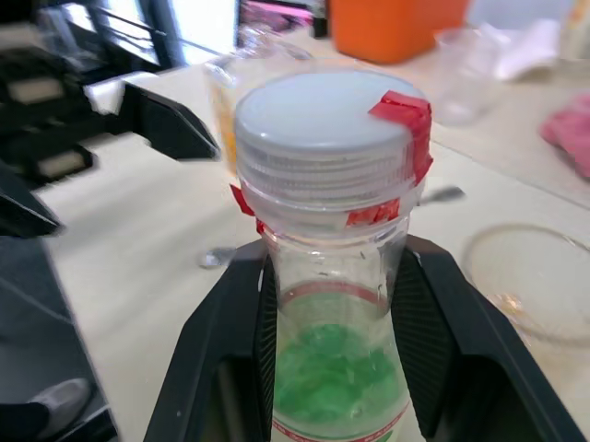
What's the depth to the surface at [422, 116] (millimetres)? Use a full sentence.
In this image, the depth of the surface at [422, 116] is roughly 66 millimetres.
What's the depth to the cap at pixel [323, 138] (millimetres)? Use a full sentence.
In this image, the depth of the cap at pixel [323, 138] is roughly 62 millimetres.
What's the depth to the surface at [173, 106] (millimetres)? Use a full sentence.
In this image, the depth of the surface at [173, 106] is roughly 170 millimetres.
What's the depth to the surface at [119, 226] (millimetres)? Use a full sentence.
In this image, the depth of the surface at [119, 226] is roughly 341 millimetres.
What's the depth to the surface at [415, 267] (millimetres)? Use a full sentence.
In this image, the depth of the surface at [415, 267] is roughly 73 millimetres.
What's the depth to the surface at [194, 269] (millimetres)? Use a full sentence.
In this image, the depth of the surface at [194, 269] is roughly 297 millimetres.
